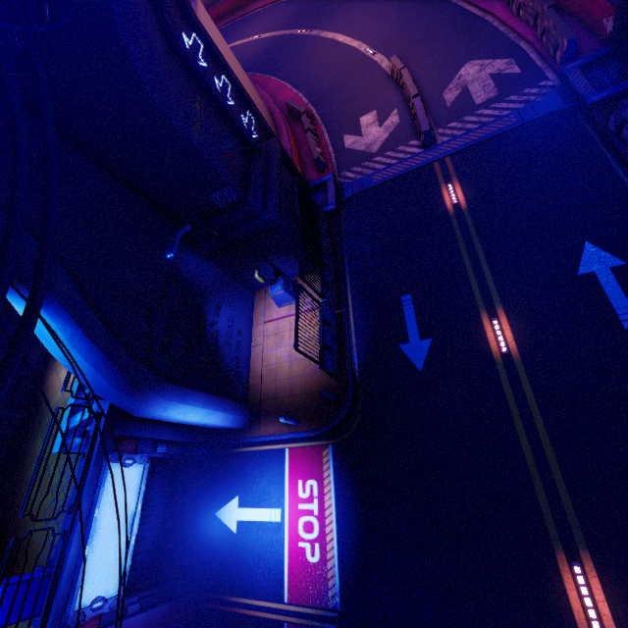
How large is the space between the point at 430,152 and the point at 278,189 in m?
7.30

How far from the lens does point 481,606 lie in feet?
24.9

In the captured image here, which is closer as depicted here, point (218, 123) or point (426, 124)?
point (218, 123)

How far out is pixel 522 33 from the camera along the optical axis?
557 inches

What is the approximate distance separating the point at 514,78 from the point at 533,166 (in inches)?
205

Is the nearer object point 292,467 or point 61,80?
point 61,80

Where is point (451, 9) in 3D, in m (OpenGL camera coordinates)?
(7.69, 17.00, -17.52)

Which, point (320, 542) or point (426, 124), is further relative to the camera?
point (426, 124)

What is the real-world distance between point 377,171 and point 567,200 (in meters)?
7.74

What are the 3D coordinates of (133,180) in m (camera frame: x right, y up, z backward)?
(-5.82, 4.33, -10.15)

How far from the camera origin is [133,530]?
930cm

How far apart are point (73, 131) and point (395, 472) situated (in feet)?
44.4

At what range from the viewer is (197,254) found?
40.9 ft

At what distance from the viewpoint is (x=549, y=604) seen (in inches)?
279

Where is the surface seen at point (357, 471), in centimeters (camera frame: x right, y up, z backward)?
(141, -508, -1012)

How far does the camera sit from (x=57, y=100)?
26.2ft

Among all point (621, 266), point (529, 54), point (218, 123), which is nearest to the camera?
point (621, 266)

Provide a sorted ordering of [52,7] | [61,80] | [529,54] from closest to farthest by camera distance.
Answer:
[52,7] → [61,80] → [529,54]

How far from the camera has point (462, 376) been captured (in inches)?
386

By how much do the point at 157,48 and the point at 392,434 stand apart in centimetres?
1301

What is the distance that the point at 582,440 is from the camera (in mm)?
7934

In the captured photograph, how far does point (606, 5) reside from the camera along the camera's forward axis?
447 inches

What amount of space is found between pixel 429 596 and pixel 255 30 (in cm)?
4250
